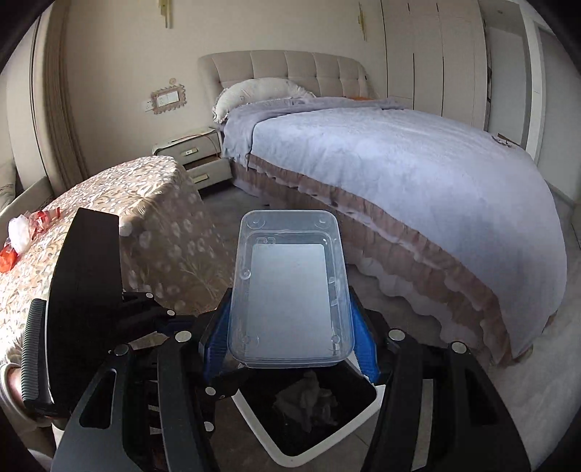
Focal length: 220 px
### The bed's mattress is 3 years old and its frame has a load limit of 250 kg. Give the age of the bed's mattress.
3 years

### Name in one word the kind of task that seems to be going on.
Tidying

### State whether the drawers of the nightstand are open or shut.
The nightstand drawers are shut.

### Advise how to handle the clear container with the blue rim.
Grip it gently but securely

### Is it the case that the nightstand at pixel (193, 153) is closer to the camera than the spot at (399, 65)?
yes

